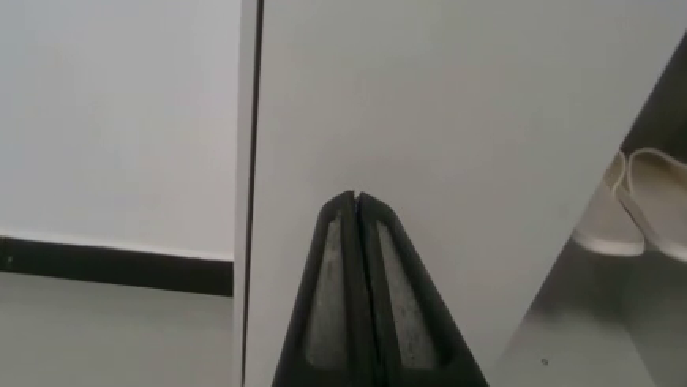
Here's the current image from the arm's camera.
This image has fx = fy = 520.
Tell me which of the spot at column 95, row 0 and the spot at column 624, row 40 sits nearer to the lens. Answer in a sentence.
Between the spot at column 624, row 40 and the spot at column 95, row 0, the nearer to the camera turns out to be the spot at column 624, row 40.
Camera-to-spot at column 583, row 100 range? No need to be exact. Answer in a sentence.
The image puts the spot at column 583, row 100 at a depth of 31 cm.
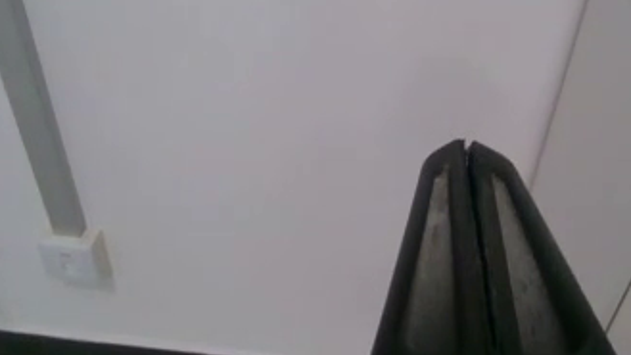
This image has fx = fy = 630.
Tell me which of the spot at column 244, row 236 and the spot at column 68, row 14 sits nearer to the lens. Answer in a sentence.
Between the spot at column 68, row 14 and the spot at column 244, row 236, the nearer to the camera turns out to be the spot at column 68, row 14.
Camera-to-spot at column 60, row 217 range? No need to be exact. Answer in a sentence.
The image puts the spot at column 60, row 217 at a depth of 78 cm.
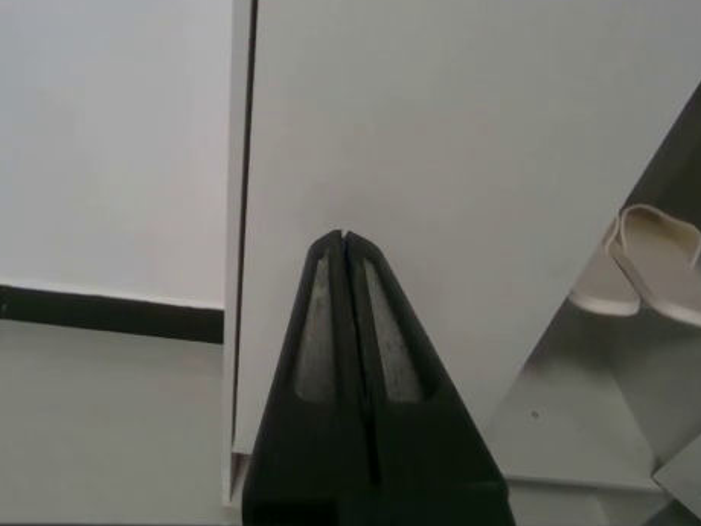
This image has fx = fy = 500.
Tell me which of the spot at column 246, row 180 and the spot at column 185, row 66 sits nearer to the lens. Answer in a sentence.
Between the spot at column 185, row 66 and the spot at column 246, row 180, the nearer to the camera turns out to be the spot at column 246, row 180.
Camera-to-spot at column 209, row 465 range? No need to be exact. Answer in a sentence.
The image puts the spot at column 209, row 465 at a depth of 59 cm.
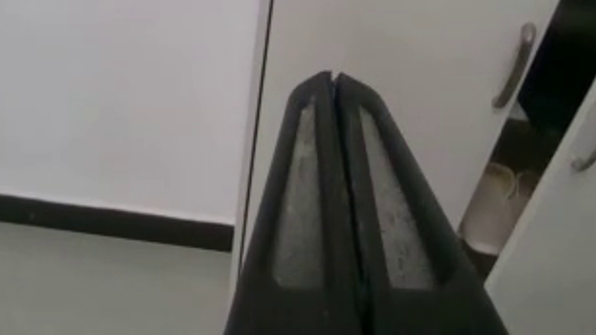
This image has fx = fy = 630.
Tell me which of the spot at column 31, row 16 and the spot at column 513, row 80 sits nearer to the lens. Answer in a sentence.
Between the spot at column 513, row 80 and the spot at column 31, row 16, the nearer to the camera turns out to be the spot at column 513, row 80.
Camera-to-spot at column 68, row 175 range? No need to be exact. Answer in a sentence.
The image puts the spot at column 68, row 175 at a depth of 102 cm.
